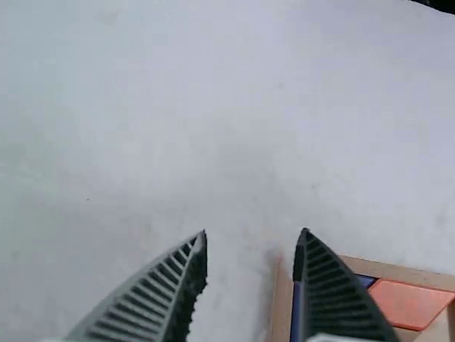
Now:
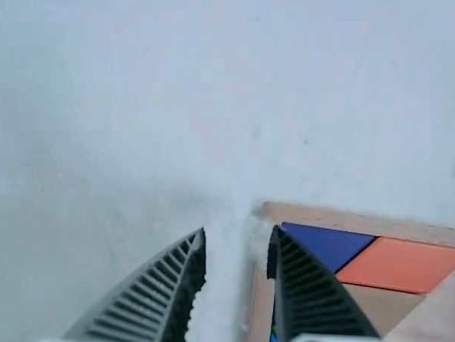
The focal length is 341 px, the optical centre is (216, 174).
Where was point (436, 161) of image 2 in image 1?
[421, 216]
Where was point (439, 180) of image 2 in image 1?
[425, 232]
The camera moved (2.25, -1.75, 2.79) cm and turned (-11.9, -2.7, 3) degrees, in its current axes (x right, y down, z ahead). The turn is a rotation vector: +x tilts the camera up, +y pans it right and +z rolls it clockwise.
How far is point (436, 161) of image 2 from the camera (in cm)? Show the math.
Match in image 1: (421, 216)
Lens distortion: small
Without the rotation = (421, 216) rotated by (11.9, 2.7, -3) degrees = (444, 134)
Parallax in y = 134 − 161 = -27 px
Pixels from centre = 134 − 174 = -40 px
Depth = (focal length × move down − pixels from centre × move ahead) / parallax = (341 × (-1.75) − (-40) × 2.79) / (-27) = (-596.75 − (-111.6)) / (-27) = -485.15 / (-27) = 18.0 cm
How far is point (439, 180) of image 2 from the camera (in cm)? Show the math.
Match in image 1: (425, 232)
Lens distortion: small
Without the rotation = (425, 232) rotated by (11.9, 2.7, -3) degrees = (446, 150)
Parallax in y = 150 − 180 = -30 px
Pixels from centre = 150 − 174 = -24 px
Depth = (focal length × move down − pixels from centre × move ahead) / parallax = (341 × (-1.75) − (-24) × 2.79) / (-30) = (-596.75 − (-66.96)) / (-30) = -529.79 / (-30) = 17.7 cm
